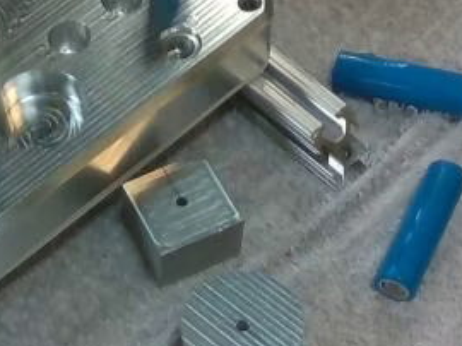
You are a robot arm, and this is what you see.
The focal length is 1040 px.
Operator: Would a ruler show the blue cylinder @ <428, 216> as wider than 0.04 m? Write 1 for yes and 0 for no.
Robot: 0
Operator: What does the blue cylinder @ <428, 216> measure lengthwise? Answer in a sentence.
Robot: That's around 0.066 m.
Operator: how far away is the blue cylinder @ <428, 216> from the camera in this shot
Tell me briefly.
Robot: 0.445 m, roughly.
